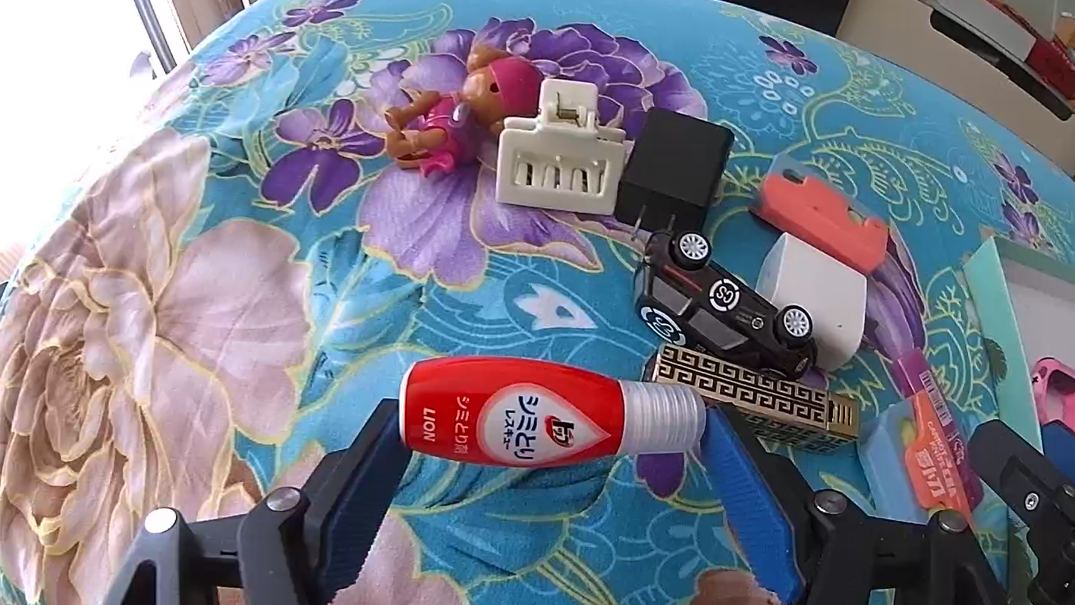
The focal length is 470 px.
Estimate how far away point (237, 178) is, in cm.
19.2
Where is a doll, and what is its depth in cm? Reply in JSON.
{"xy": [499, 86], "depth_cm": 19.7}
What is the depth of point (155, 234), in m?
0.172
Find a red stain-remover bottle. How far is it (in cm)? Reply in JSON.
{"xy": [482, 411], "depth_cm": 10.1}
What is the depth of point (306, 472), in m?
0.130
